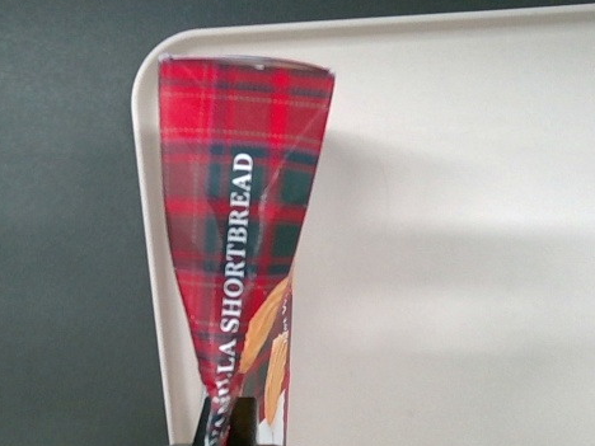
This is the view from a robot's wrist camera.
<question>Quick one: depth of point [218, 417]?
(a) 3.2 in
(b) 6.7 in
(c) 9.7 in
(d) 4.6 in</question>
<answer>(d) 4.6 in</answer>
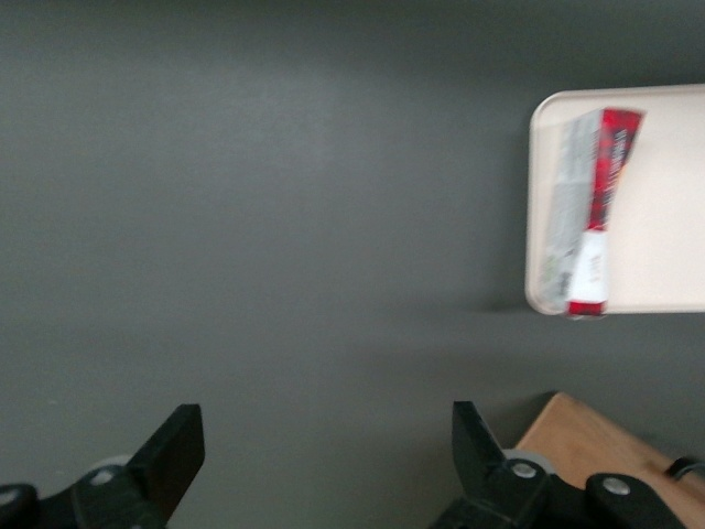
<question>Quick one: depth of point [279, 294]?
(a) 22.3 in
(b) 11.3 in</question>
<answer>(a) 22.3 in</answer>
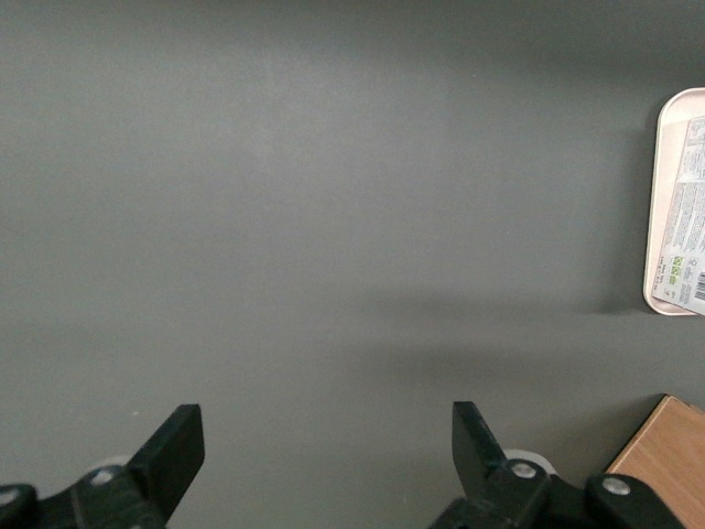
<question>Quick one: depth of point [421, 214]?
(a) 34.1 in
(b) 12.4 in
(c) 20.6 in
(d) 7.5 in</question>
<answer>(c) 20.6 in</answer>
